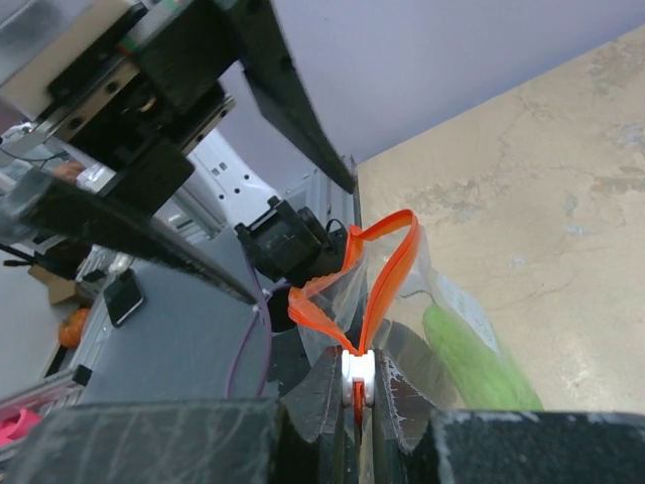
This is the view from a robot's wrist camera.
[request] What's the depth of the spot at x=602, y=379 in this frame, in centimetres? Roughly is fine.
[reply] about 33 centimetres
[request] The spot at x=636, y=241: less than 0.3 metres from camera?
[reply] no
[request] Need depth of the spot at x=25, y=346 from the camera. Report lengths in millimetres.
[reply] about 2568 millimetres
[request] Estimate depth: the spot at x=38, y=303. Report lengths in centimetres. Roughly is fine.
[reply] about 276 centimetres
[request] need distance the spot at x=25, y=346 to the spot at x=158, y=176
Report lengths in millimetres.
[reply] about 2868 millimetres
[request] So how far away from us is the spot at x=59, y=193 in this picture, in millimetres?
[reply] about 173 millimetres
